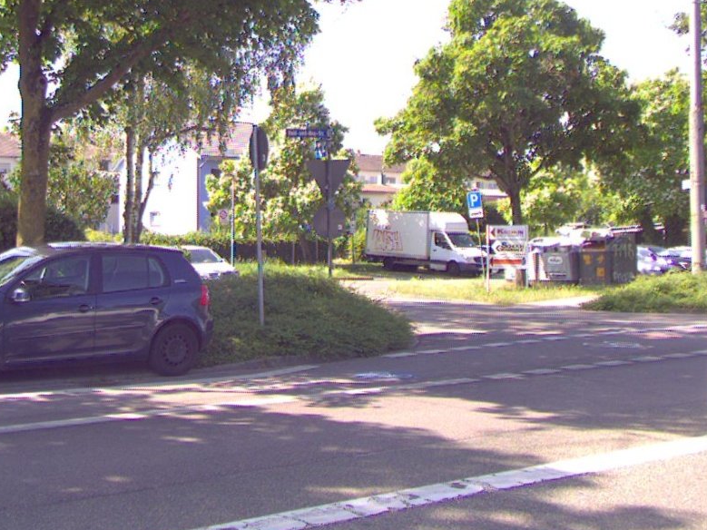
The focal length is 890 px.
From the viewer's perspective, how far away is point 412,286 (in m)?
27.7

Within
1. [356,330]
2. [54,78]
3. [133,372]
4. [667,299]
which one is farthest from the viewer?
[667,299]

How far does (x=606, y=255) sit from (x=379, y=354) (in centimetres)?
2299

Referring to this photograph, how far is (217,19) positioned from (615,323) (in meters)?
9.11

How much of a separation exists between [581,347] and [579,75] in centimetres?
1845

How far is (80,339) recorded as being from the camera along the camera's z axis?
960cm

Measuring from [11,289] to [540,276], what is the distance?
81.8 ft

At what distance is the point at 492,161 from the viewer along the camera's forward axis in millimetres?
31970

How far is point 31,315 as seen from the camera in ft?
30.2

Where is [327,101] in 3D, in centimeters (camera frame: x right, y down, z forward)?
(-144, -818, 4699)

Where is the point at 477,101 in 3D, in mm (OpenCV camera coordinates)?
(3580, -4736, 28037)

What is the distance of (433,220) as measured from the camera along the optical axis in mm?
46993

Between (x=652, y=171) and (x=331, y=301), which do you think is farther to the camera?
(x=652, y=171)

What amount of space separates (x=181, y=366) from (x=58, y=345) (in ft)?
5.57

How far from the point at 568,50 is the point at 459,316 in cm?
1197

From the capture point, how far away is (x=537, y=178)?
6039 centimetres

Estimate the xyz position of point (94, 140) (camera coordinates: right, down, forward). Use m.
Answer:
(-6.57, -3.06, 22.06)

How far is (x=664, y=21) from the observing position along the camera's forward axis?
90.5ft

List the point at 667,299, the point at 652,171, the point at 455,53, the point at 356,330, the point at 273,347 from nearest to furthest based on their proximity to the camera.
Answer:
the point at 273,347
the point at 356,330
the point at 667,299
the point at 455,53
the point at 652,171

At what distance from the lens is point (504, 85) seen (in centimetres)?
2691

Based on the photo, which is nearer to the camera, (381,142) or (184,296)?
(184,296)

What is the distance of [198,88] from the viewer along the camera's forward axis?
19083 millimetres

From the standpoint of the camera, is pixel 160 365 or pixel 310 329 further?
pixel 310 329
